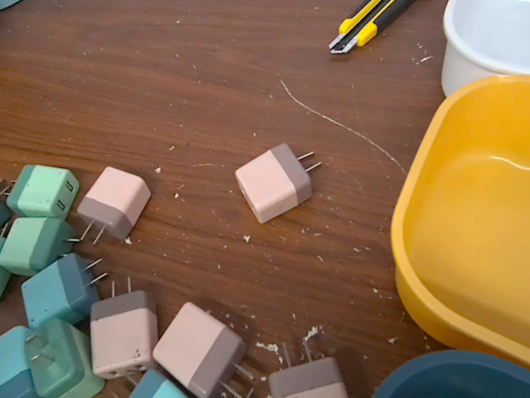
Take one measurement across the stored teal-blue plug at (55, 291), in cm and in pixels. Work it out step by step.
Real size ≈ 5.6 cm
Edge pixels: (23, 298), (93, 284)
Apparent size = √((93 - 23)² + (298 - 284)²) = 71 px
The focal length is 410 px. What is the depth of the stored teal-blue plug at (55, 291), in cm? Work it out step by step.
Distance from the camera = focal length · real size / apparent size = 410 · 5.6 / 71 = 32.3 cm
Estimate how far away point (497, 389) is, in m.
0.202
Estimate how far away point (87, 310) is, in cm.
31.8
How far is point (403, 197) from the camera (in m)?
0.247
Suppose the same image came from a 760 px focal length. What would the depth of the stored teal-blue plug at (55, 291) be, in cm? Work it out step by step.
Distance from the camera = focal length · real size / apparent size = 760 · 5.6 / 71 = 59.9 cm
